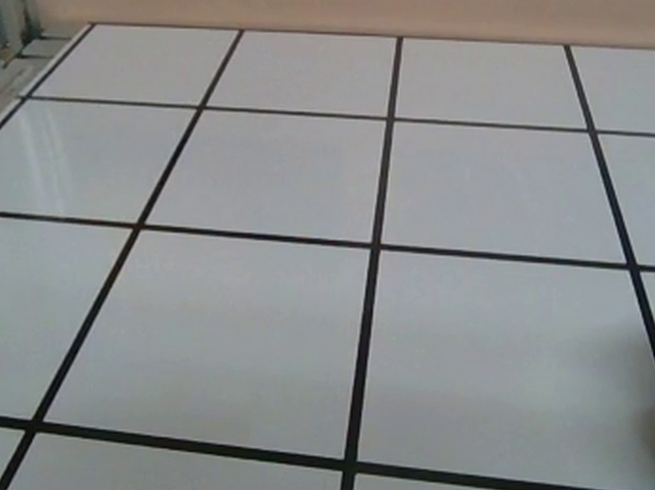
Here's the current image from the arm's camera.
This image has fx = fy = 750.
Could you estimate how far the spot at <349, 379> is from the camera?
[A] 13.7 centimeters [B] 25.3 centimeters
B
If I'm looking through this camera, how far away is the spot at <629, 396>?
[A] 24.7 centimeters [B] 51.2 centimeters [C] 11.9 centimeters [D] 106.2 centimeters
A
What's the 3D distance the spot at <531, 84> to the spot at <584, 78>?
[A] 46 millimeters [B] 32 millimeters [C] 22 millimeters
B
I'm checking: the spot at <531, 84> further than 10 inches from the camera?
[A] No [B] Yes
B
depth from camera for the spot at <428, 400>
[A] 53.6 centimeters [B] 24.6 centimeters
B
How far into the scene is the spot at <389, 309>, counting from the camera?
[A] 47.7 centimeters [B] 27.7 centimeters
B
